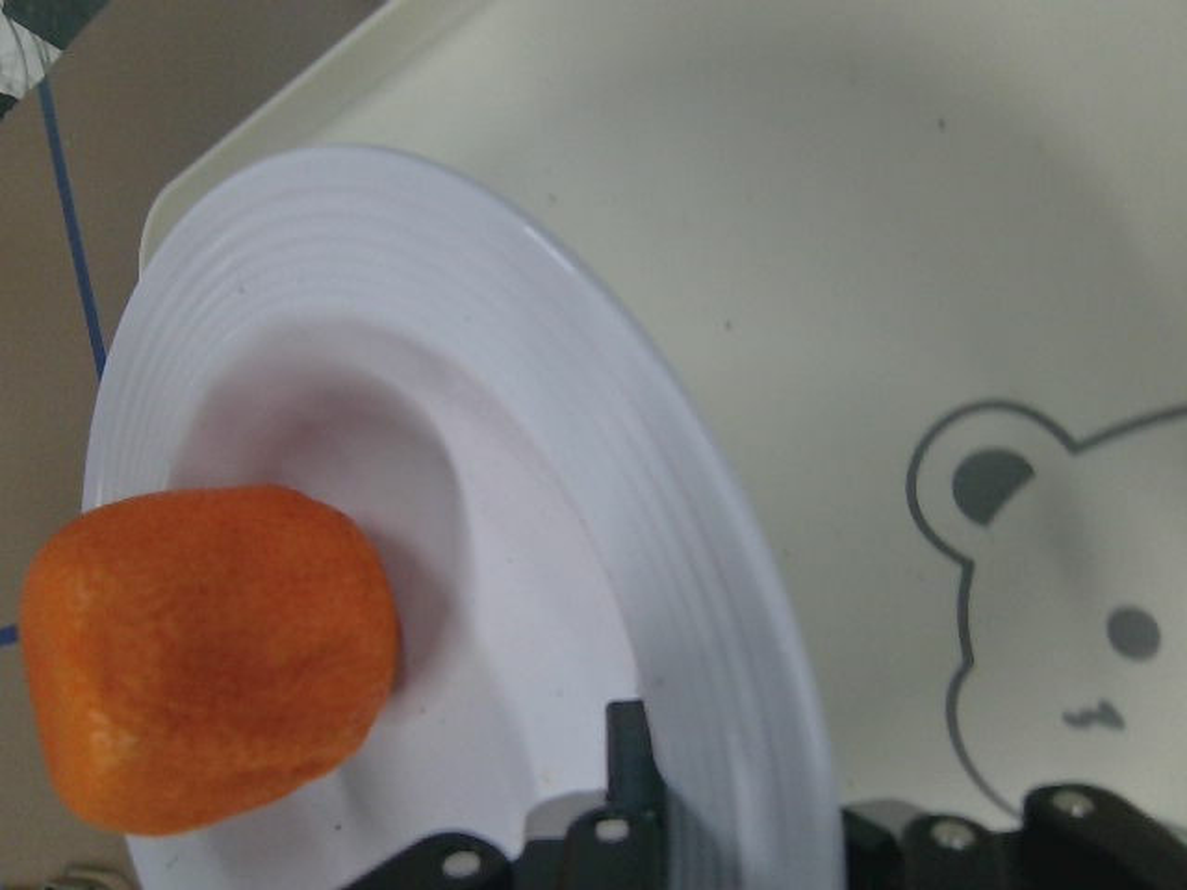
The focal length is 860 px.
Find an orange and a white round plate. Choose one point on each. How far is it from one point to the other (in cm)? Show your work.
Orange: at (212, 631), depth ≈ 15.2 cm
White round plate: at (353, 332), depth ≈ 15.3 cm
Gap in the image plane ≈ 5.8 cm
Depth gap = 15.3 − 15.2 = 0.1 cm
Distance = √(gap in the image plane² + depth gap²) = √(5.8² + 0.1²) = 5.8 cm
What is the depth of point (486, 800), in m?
0.181
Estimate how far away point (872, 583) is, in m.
0.197
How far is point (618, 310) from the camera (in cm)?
12.2
